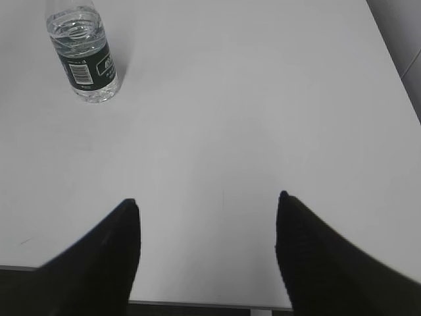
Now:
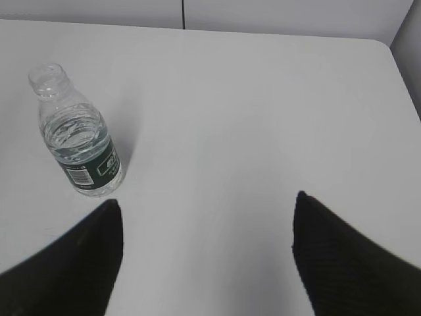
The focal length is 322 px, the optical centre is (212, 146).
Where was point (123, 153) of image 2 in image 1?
[118, 67]
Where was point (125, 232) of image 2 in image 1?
[122, 129]
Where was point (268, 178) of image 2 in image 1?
[250, 89]
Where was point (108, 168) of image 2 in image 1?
[106, 69]
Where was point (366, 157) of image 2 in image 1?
[337, 73]
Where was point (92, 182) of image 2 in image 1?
[91, 82]
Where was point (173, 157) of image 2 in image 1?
[164, 73]
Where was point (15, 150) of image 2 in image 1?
[17, 66]
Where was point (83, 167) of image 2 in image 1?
[84, 62]
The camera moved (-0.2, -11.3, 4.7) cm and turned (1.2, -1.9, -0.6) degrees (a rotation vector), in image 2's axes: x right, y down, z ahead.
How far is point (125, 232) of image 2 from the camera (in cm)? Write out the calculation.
Match in image 1: (122, 129)
Lens distortion: small
With the camera's turn undone = (122, 129) rotated by (-1.2, 1.9, 0.6) degrees = (134, 135)
Disparity in y = 135 - 232 = -97 px
Pixels from centre = 135 - 146 = -11 px
Depth = (focal length * move down - pixels from centre * move ahead) / disparity = (322 * (-11.3) - (-11) * 4.7) / (-97) = (-3638.6 - (-51.7)) / (-97) = -3586.9 / (-97) = 37.0 cm
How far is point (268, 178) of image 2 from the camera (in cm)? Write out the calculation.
Match in image 1: (250, 89)
Lens distortion: small
With the camera's turn undone = (250, 89) rotated by (-1.2, 1.9, 0.6) degrees = (261, 96)
Disparity in y = 96 - 178 = -82 px
Pixels from centre = 96 - 146 = -50 px
Depth = (focal length * move down - pixels from centre * move ahead) / disparity = (322 * (-11.3) - (-50) * 4.7) / (-82) = (-3638.6 - (-235)) / (-82) = -3403.6 / (-82) = 41.5 cm
